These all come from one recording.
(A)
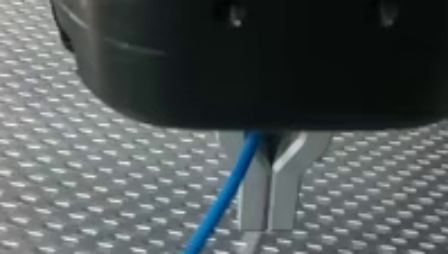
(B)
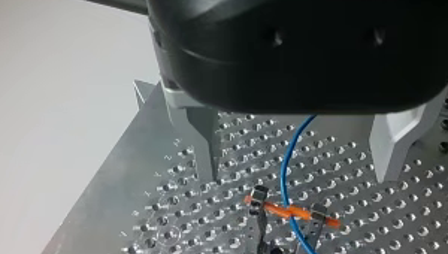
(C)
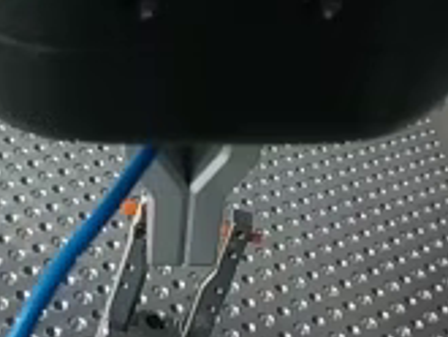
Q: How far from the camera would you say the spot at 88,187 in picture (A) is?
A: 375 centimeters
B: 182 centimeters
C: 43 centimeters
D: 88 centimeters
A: C
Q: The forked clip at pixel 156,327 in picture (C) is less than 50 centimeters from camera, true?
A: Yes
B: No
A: A
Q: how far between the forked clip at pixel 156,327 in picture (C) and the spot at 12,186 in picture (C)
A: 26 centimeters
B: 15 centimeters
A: A
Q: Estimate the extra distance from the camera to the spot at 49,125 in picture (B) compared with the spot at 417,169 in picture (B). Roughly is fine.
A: 6 centimeters
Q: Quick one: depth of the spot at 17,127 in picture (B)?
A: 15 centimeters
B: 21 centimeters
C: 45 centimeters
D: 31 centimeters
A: C
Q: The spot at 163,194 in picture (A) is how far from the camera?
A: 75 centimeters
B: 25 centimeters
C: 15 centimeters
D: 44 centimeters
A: D
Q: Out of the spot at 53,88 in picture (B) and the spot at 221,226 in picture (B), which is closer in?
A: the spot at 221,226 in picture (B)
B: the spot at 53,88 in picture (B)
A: A
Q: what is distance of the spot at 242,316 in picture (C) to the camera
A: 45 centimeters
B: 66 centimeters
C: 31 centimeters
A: A
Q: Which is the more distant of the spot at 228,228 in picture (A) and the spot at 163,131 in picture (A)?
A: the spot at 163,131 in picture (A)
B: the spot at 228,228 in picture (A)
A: A
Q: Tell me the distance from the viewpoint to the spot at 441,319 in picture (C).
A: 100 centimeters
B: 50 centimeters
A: B
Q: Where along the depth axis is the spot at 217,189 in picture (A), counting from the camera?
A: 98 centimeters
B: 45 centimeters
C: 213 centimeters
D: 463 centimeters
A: B
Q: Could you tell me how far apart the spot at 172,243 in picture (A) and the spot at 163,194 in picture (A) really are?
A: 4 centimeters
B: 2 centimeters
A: A
